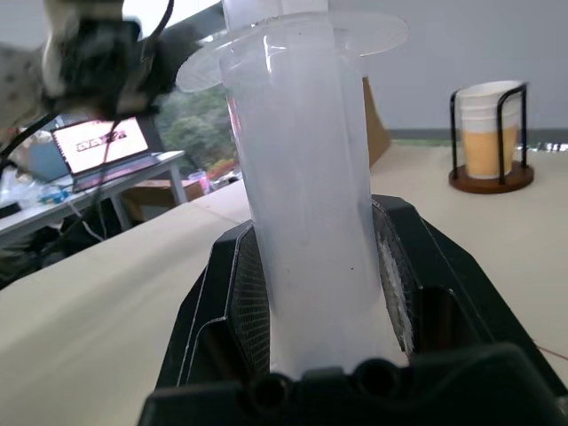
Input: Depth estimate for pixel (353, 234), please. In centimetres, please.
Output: 8.7
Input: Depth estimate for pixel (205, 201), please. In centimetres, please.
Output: 67.2
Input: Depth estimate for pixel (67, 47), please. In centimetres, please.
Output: 19.8
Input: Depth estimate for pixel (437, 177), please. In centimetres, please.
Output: 53.0
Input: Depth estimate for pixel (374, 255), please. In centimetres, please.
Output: 9.2
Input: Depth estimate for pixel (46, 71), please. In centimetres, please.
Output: 21.3
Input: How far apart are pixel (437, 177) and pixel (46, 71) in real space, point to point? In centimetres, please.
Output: 50.0
